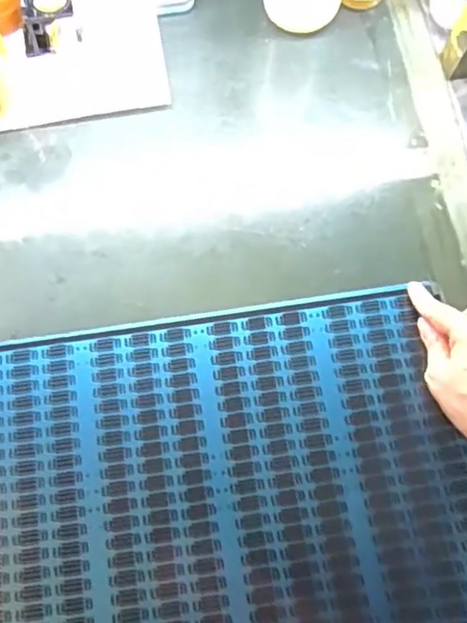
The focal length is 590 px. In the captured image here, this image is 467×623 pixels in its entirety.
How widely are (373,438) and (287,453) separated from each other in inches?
2.58

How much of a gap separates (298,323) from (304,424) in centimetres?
7.9

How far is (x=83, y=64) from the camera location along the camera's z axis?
1.815ft

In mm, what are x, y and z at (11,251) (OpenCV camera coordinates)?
(-189, -51, 488)

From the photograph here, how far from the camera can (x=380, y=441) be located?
45.3 centimetres

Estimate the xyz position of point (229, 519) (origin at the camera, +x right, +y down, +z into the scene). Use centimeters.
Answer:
(-0.3, 15.0, 43.5)

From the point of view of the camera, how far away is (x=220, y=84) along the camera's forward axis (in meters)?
0.543

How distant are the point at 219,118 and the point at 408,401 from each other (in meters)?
0.296

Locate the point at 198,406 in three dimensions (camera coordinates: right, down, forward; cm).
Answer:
(-2.8, 7.3, 45.6)

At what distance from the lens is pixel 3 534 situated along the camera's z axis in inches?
16.72

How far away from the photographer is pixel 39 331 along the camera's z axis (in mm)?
469

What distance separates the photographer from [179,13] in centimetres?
56.0

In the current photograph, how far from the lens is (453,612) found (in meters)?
0.403

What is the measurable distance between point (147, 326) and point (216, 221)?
10.8cm

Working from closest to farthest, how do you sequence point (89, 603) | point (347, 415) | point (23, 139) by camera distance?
point (89, 603)
point (347, 415)
point (23, 139)

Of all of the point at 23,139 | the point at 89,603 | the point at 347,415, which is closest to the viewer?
the point at 89,603

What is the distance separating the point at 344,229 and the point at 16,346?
0.286 meters

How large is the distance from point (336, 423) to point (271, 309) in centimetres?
10.1

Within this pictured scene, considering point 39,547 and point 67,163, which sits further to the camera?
point 67,163

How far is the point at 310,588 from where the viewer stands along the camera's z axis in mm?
424

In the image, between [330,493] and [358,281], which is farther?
[358,281]

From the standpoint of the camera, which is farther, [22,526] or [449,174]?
[449,174]

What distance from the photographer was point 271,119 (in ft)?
1.773
